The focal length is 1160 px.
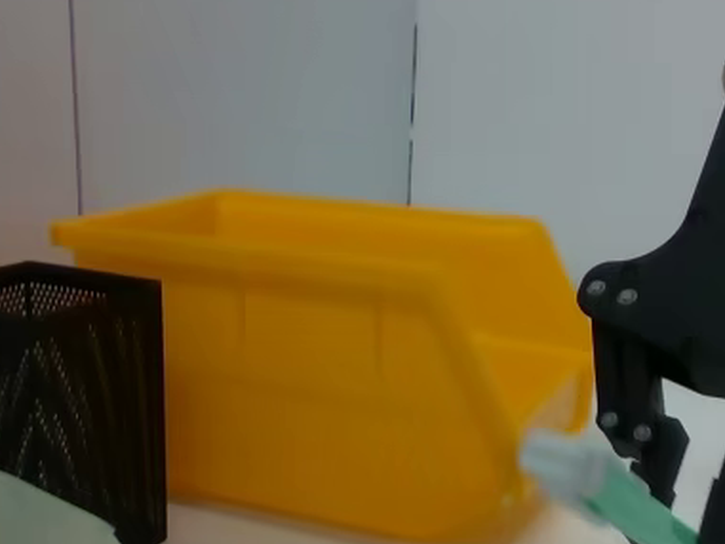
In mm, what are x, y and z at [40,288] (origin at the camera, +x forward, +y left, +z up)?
(483, 134, -7)

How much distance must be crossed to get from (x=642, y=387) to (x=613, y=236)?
604mm

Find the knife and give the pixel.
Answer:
[627, 506]

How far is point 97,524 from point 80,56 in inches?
12.91

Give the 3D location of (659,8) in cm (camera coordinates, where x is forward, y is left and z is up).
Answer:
(87.2, -21.8, 19.3)

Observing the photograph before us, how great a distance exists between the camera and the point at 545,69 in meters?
0.913

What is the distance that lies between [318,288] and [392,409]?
0.188ft

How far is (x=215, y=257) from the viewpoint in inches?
18.83

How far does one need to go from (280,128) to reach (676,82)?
30.2 cm

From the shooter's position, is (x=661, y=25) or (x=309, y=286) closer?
(x=309, y=286)

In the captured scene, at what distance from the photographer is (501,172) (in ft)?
3.089

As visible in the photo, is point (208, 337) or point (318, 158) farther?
point (318, 158)

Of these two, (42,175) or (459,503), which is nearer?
(459,503)

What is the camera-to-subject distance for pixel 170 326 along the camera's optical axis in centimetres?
49.9

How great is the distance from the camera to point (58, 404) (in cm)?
41.4

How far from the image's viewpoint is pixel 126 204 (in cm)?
66.3

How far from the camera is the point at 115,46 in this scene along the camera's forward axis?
64.1 cm

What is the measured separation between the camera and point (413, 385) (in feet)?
1.497
